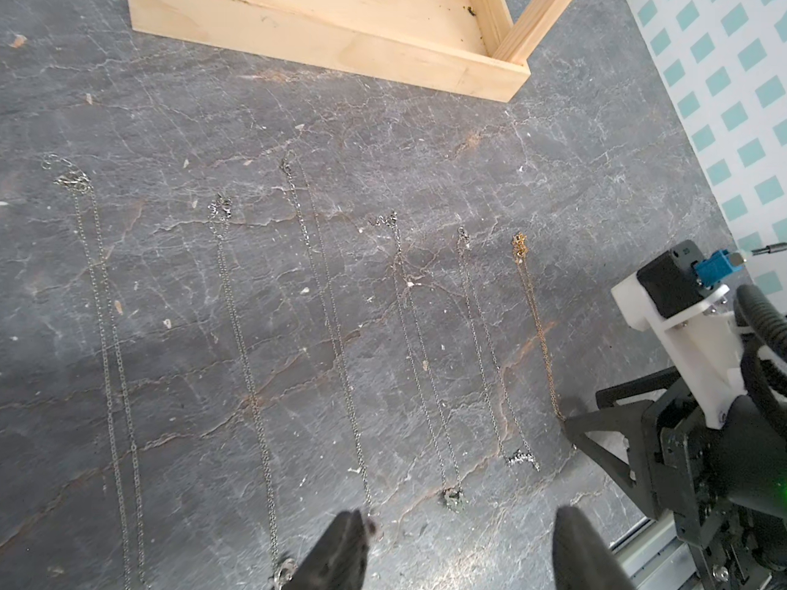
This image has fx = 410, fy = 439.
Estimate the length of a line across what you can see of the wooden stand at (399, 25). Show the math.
Real size ≈ 30.2 cm
Edge pixels: (132, 25), (551, 25)
Size in the image = 551 − 132 = 419 px
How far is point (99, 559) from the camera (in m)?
0.170
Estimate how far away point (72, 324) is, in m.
0.190
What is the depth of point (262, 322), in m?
0.232
